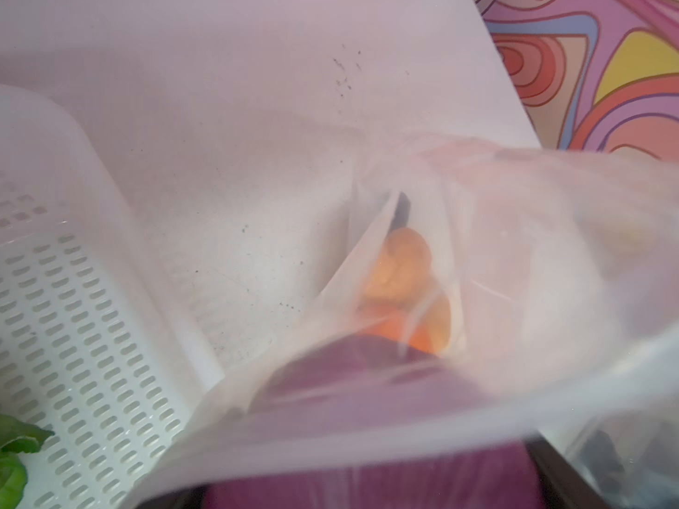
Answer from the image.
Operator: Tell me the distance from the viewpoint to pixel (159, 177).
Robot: About 11.9 in
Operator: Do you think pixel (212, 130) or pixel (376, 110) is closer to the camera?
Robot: Pixel (212, 130)
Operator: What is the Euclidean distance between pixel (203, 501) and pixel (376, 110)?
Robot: About 15.7 in
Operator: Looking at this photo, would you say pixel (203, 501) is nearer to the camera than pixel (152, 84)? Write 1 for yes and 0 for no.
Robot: 1
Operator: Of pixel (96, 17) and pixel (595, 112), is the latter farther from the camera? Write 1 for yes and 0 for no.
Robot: 1
